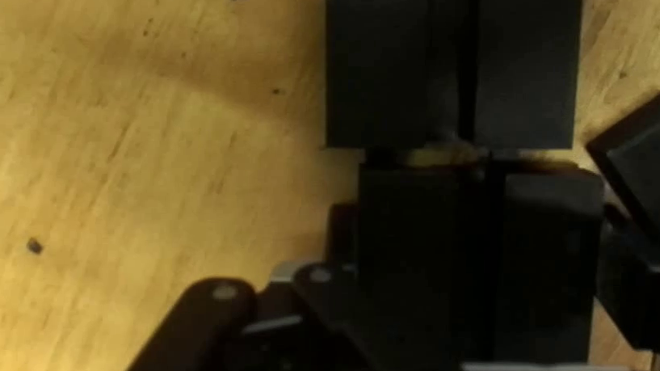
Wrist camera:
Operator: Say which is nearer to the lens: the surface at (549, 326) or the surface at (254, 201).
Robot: surface at (549, 326)
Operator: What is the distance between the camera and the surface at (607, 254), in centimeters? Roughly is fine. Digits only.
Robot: 15
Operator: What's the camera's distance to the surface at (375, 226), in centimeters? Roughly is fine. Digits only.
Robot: 14
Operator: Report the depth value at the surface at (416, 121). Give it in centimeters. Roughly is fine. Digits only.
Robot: 14
